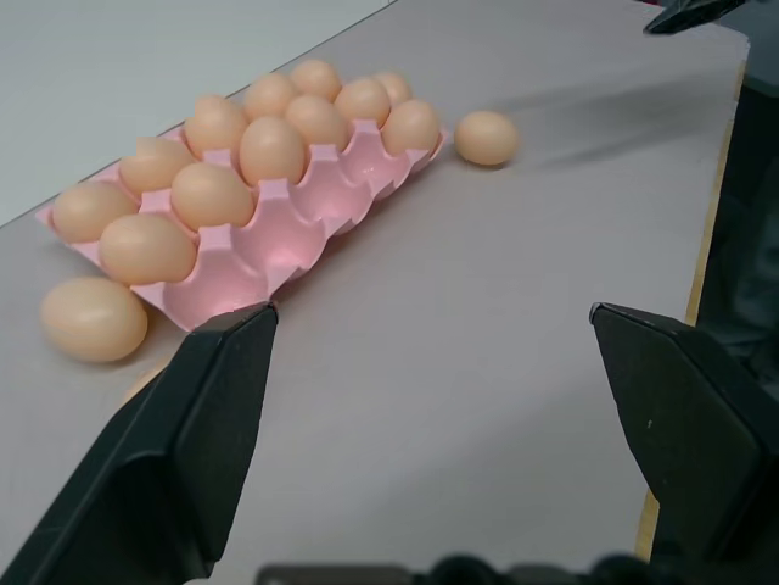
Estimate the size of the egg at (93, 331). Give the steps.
Actual size ≈ 3.9 cm
Opposite edges: (93, 278), (93, 361)
Size in pixels = 361 − 278 = 83 px
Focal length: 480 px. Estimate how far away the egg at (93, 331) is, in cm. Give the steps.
Distance = focal length × actual size / size in pixels = 480 × 3.9 / 83 = 22.6 cm
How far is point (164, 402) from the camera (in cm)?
6.4
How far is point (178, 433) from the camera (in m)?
0.06
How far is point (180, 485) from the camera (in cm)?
6.1
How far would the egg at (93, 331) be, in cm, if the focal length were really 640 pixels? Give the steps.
Distance = focal length × actual size / size in pixels = 640 × 3.9 / 83 = 30.1 cm
